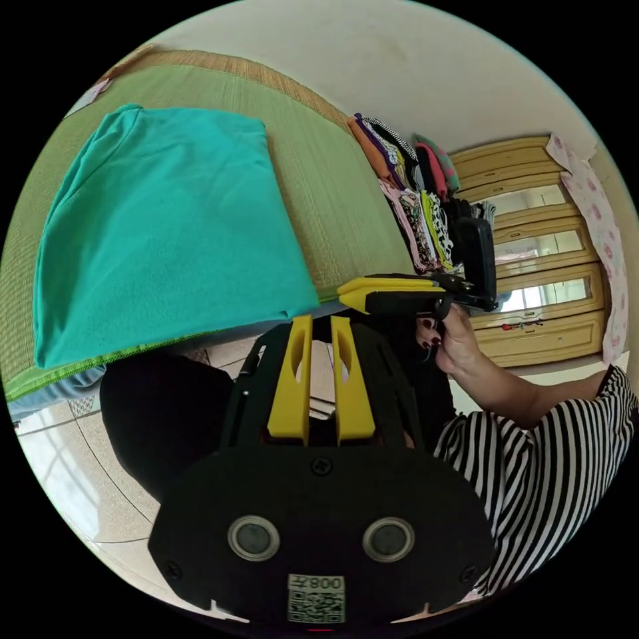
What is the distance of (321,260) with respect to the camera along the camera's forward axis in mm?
410

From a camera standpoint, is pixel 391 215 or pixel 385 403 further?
pixel 391 215

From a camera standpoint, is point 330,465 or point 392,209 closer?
point 330,465

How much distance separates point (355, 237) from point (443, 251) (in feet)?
2.337

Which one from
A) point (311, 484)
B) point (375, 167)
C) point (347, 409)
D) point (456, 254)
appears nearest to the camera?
point (311, 484)

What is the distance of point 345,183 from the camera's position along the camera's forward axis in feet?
1.919

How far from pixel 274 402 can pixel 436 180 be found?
1921 millimetres

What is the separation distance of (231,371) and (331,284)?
0.832m

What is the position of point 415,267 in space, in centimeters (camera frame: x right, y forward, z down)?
(55.4, 99.6, -33.6)

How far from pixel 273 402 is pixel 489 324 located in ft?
7.805

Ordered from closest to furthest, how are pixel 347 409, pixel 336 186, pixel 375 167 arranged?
1. pixel 347 409
2. pixel 336 186
3. pixel 375 167

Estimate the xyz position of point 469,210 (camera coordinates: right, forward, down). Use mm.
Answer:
(1257, 1100, -966)

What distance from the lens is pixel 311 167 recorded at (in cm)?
45.2

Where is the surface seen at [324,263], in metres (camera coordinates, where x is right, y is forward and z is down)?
(0.008, 0.416, -0.138)

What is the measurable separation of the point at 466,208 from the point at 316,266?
1666 millimetres

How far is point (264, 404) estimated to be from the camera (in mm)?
70

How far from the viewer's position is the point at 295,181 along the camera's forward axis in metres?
0.394

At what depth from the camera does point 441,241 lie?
889 millimetres

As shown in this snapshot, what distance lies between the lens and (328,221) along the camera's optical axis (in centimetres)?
45.7

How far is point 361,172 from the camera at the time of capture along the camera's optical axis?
0.747 m

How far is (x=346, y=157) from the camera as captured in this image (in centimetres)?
66.6

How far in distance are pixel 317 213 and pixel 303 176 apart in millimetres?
132

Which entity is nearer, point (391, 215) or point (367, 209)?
point (367, 209)
